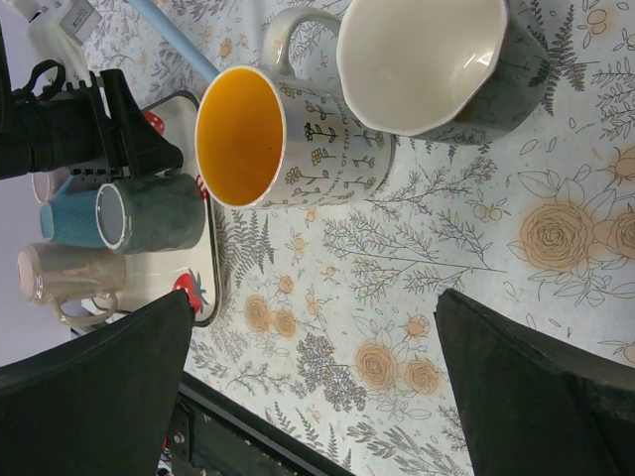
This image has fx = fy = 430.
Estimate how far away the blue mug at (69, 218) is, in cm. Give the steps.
Physical size: about 8.1 cm
Edge pixels: (64, 184), (74, 245)
Size in pixels = sqrt((74 - 64)^2 + (245 - 184)^2) = 62 px
Distance = focal length * physical size / size in pixels = 430 * 8.1 / 62 = 56.2 cm
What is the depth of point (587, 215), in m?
0.246
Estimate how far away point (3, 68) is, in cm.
30.1
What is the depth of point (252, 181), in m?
0.305
